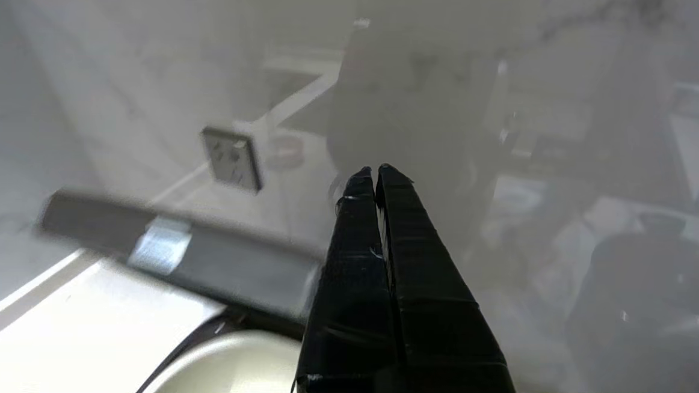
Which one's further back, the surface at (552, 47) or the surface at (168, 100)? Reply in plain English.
The surface at (168, 100) is the more distant one.
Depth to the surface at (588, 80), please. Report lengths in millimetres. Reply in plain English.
Close to 281mm.
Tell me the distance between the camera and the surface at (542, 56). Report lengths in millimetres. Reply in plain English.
About 287mm.
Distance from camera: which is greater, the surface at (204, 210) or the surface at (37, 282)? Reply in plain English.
The surface at (37, 282) is deeper.
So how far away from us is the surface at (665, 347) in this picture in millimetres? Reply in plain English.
Somewhere near 377mm.
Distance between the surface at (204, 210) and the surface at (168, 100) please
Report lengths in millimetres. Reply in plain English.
It's about 194mm.
